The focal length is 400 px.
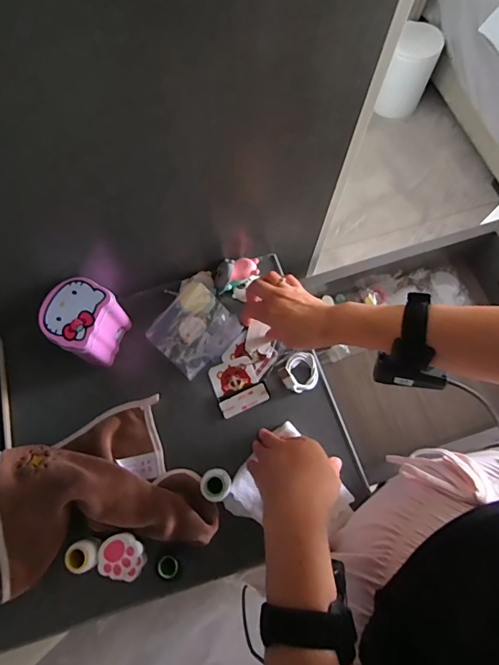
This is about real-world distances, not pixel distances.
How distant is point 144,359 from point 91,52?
0.403 metres

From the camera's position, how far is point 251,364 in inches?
20.17

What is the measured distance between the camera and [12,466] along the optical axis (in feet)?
1.422

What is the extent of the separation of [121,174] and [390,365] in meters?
0.458

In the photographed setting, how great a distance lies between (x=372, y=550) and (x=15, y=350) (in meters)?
0.469

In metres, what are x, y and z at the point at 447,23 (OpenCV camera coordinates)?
(0.600, -0.945, 1.219)

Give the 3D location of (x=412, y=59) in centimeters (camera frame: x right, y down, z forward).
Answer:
(51.9, -88.0, 128.2)

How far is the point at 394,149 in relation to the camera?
1419 millimetres

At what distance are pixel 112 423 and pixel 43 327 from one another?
0.141 m

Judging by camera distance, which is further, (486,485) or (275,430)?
(275,430)

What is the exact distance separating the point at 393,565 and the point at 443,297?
17.47 inches

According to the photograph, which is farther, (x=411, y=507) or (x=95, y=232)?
(x=95, y=232)

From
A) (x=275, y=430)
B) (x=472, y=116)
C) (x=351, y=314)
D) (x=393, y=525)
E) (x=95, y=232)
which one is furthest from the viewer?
(x=472, y=116)

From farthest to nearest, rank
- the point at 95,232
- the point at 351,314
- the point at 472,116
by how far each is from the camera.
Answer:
the point at 472,116, the point at 95,232, the point at 351,314

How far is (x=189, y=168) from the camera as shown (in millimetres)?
579

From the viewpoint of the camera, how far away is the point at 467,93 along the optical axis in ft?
4.163

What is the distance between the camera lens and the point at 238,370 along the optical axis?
50.9cm

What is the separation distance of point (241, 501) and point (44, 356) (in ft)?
1.026

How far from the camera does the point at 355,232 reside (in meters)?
1.324

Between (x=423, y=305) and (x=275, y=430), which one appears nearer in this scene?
(x=423, y=305)

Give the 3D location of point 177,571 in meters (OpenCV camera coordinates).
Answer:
(-0.071, 0.230, 0.399)

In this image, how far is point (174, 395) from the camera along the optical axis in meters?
0.496

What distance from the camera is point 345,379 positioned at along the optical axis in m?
0.644
